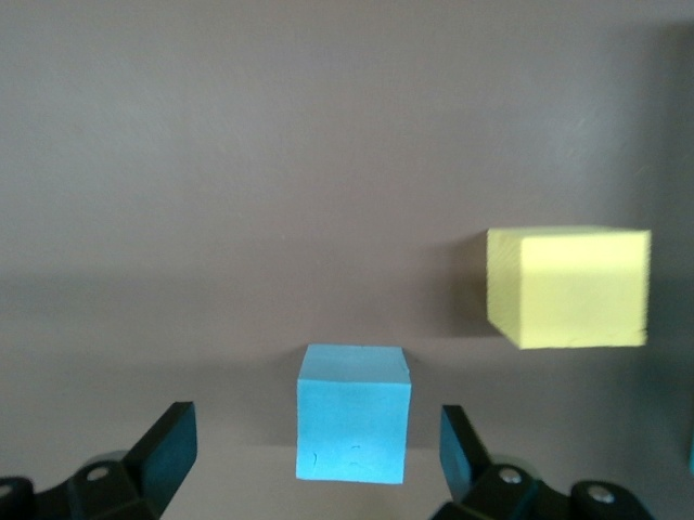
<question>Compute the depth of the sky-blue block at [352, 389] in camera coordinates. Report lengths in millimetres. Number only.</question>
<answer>221</answer>
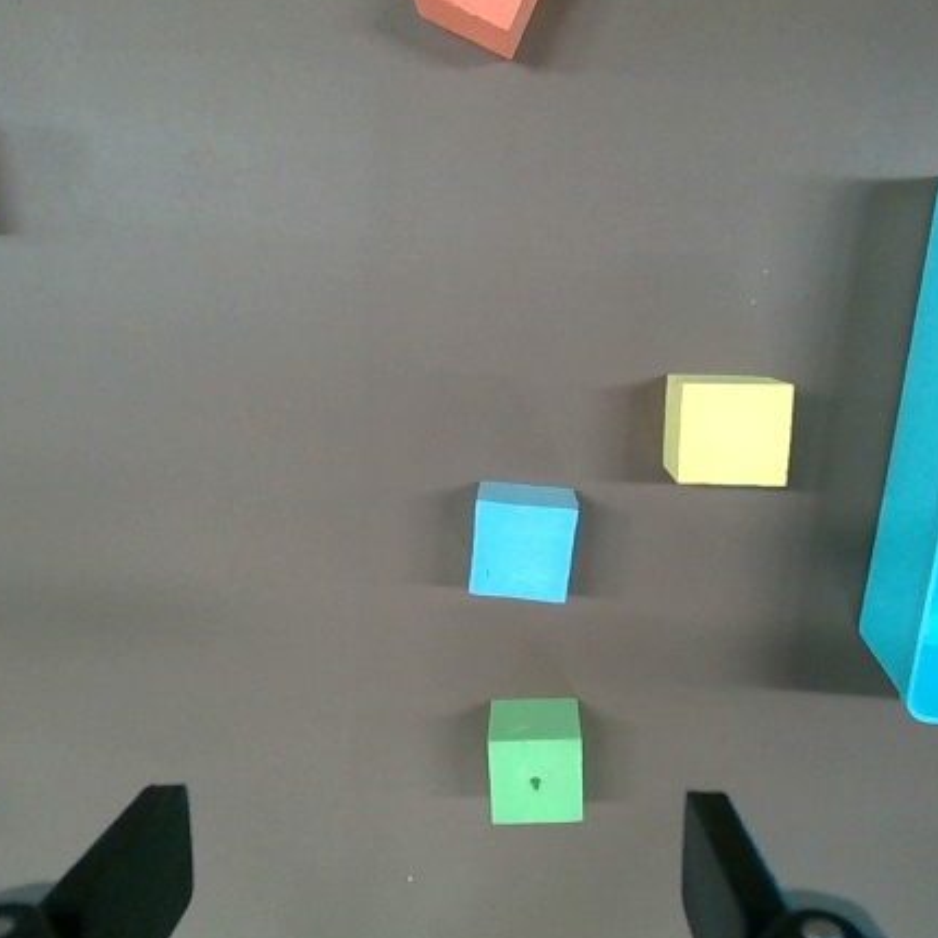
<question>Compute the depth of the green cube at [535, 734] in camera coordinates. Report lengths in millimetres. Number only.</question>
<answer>547</answer>
